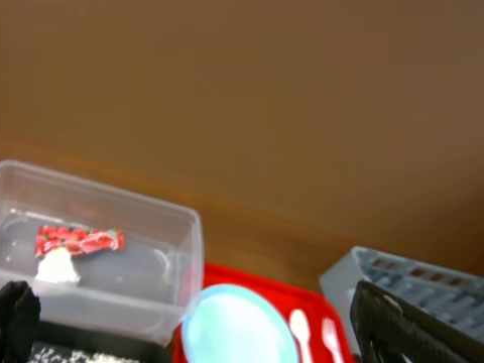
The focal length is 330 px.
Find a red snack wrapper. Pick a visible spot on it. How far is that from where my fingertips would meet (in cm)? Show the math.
Where the fingertips would meet: pixel (192, 298), depth ≈ 9.5 cm
Red snack wrapper: pixel (84, 241), depth ≈ 52.4 cm
Ahead = object depth − fingertip depth = 52.4 − 9.5 = 42.9 cm
Right of the fingertips ≈ -17.8 cm
Down from the fingertips ≈ 6.1 cm
Straight-line distance = √(ahead² + right² + down²) = √(42.9² + (-17.8)² + 6.1²) = 46.8 cm
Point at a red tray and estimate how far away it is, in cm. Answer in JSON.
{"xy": [289, 297], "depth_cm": 59.5}
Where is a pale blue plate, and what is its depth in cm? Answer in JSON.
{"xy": [236, 332], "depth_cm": 50.5}
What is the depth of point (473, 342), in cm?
6.1
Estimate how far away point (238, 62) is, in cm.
56.5
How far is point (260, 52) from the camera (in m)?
0.56
